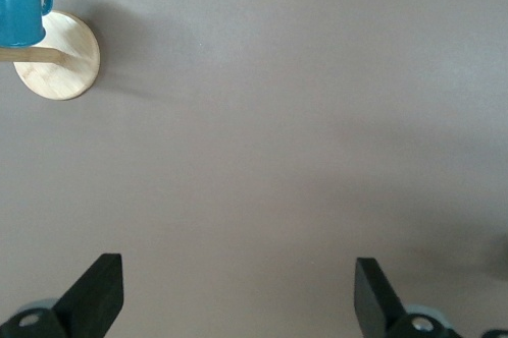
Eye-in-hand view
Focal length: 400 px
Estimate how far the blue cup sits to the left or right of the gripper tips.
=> 27.4 centimetres to the left
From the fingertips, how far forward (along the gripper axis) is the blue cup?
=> 28.6 centimetres
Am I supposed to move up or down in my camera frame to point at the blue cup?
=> up
